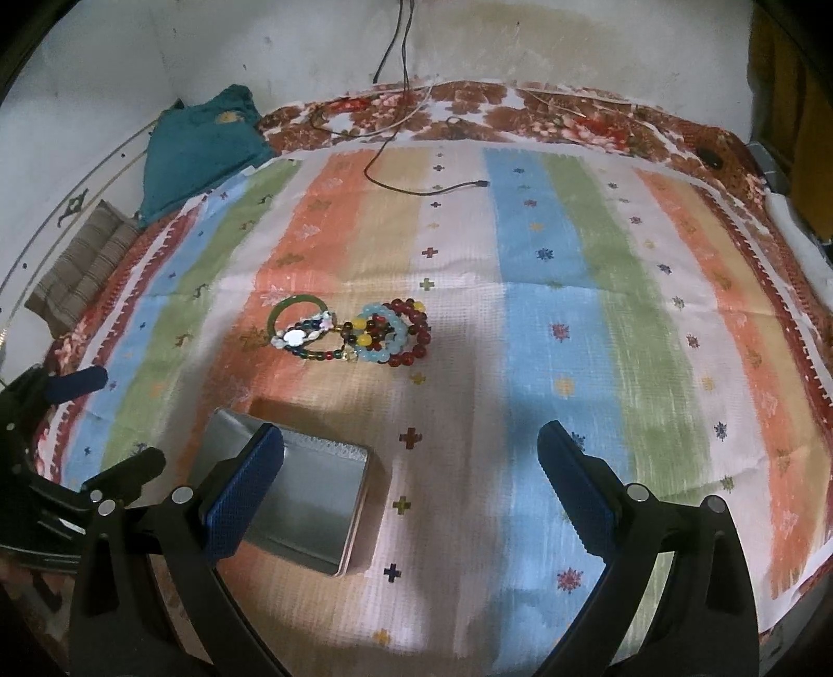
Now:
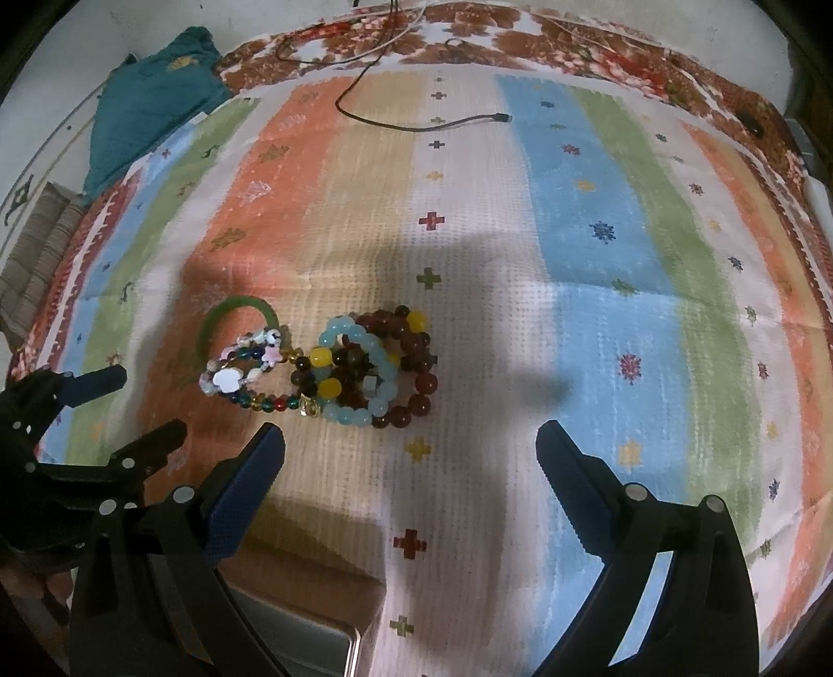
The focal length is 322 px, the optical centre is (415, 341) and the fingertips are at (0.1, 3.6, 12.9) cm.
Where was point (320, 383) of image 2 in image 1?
[358, 337]
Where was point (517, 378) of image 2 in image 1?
[481, 336]
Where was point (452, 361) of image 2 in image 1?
[440, 328]
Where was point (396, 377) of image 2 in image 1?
[406, 335]
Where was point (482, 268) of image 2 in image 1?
[460, 278]
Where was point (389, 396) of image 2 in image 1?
[401, 343]
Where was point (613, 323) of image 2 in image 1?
[546, 305]
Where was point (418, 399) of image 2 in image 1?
[418, 347]
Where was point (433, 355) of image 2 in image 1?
[429, 326]
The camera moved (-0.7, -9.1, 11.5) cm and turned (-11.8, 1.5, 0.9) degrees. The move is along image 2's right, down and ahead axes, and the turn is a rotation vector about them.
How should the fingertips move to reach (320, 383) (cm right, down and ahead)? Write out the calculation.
Same point in image 1: (358, 337)
Lens distortion: small
With the camera's turn undone = (358, 337) rotated by (11.8, -1.5, -0.9) degrees = (347, 270)
Parallax in y = 270 - 383 = -113 px
Pixels from centre = 270 - 341 = -71 px
Depth = (focal length × move down - pixels from centre × move ahead) / parallax = (322 × (-9.1) - (-71) × 11.5) / (-113) = (-2930.2 - (-816.5)) / (-113) = -2113.7 / (-113) = 18.7 cm
Right of the camera ≈ -5.7 cm
Down from the camera ≈ 2.5 cm
Offset = (right, down, depth) - fingertips = (-5.7, 2.5, 18.7) - (0.1, 3.6, 12.9) = (-5.8, -1.1, 5.8) cm
Between the fingers? no
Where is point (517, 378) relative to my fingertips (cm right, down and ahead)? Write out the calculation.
Same point in image 1: (481, 336)
Lens distortion: small
With the camera's turn undone = (481, 336) rotated by (11.8, -1.5, -0.9) degrees = (473, 268)
Parallax in y = 268 - 378 = -110 px
Pixels from centre = 268 - 341 = -73 px
Depth = (focal length × move down - pixels from centre × move ahead) / parallax = (322 × (-9.1) - (-73) × 11.5) / (-110) = (-2930.2 - (-839.5)) / (-110) = -2090.7 / (-110) = 19.0 cm
Right of the camera ≈ 6.3 cm
Down from the camera ≈ 2.3 cm
Offset = (right, down, depth) - fingertips = (6.3, 2.3, 19.0) - (0.1, 3.6, 12.9) = (6.2, -1.3, 6.1) cm
Between the fingers? no
